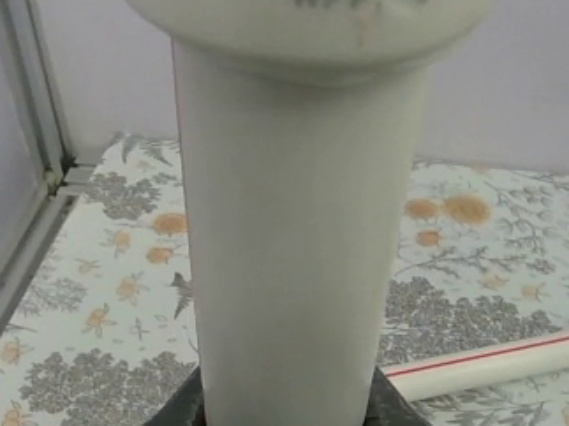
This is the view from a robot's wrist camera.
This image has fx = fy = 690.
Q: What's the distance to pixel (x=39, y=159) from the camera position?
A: 67.4 centimetres.
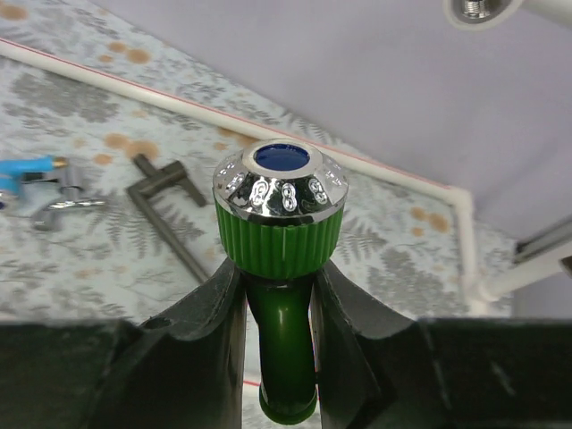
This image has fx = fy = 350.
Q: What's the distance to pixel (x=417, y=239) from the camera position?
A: 57.7 centimetres.
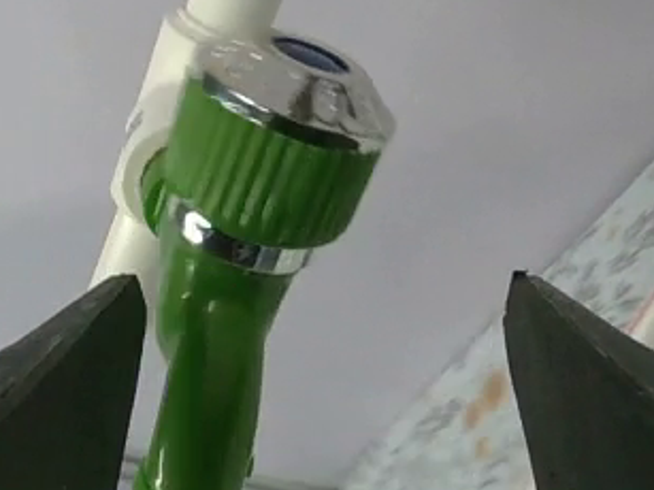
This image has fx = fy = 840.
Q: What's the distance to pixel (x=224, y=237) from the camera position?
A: 13.7 centimetres.
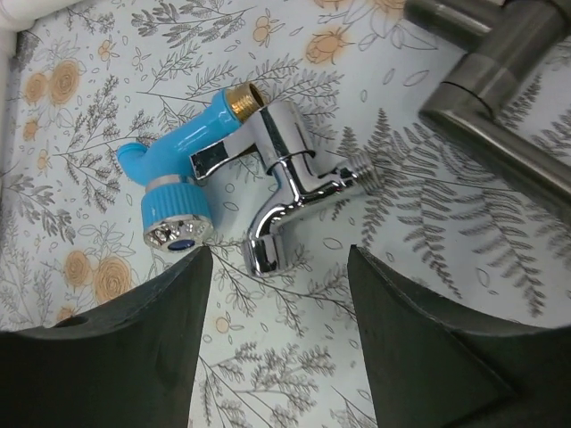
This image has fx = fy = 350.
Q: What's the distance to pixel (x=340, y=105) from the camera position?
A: 18.7 centimetres.
